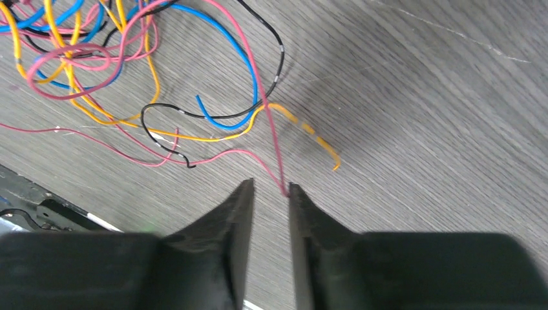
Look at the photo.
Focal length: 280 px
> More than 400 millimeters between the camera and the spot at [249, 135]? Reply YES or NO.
NO
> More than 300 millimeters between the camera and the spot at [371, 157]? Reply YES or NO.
NO
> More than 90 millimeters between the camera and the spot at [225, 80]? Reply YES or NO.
YES
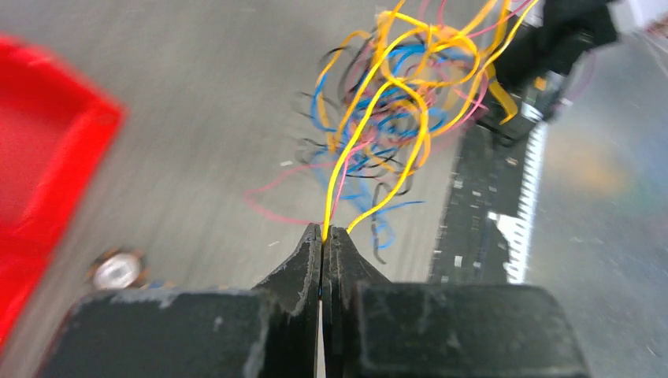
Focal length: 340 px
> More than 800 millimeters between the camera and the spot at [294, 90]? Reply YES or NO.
NO
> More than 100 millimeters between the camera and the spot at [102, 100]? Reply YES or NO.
YES
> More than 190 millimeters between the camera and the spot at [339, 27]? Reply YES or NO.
YES
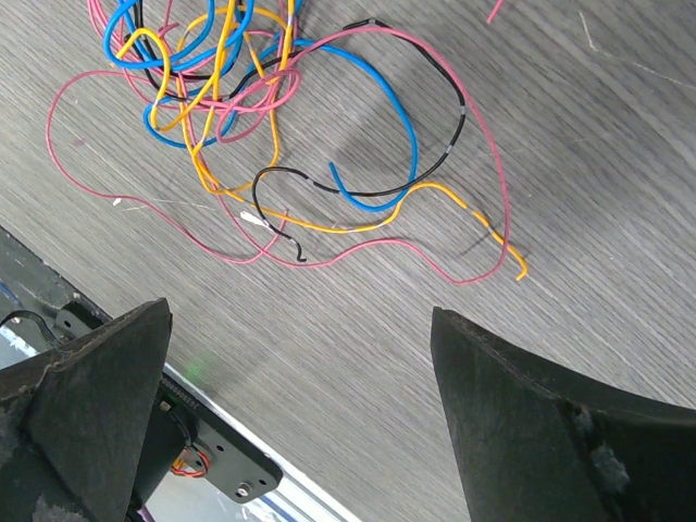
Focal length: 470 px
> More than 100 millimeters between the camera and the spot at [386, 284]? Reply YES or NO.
YES
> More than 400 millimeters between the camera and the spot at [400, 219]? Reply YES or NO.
NO
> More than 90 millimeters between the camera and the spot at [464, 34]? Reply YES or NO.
YES
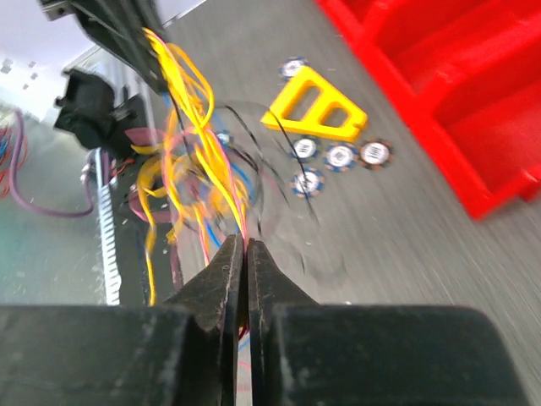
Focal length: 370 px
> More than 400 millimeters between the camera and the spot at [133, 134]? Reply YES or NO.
YES
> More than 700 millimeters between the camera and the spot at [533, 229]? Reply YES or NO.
NO
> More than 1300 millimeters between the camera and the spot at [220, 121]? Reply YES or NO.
NO
